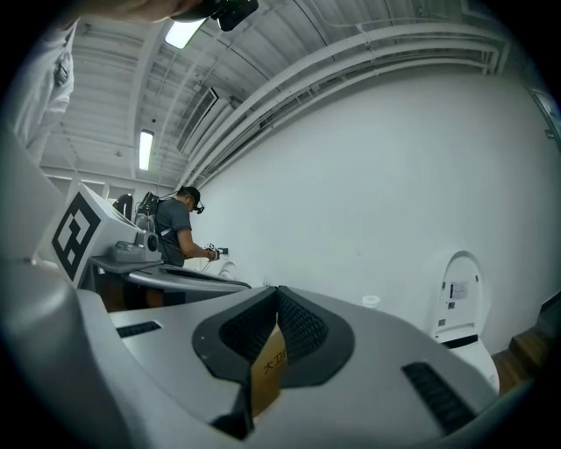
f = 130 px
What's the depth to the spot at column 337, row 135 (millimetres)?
1005 mm
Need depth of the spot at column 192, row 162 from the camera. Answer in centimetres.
199.1 cm
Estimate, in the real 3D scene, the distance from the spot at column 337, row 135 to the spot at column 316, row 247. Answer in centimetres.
101.1 cm
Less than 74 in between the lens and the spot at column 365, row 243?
yes
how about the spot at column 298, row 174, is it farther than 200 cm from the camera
no
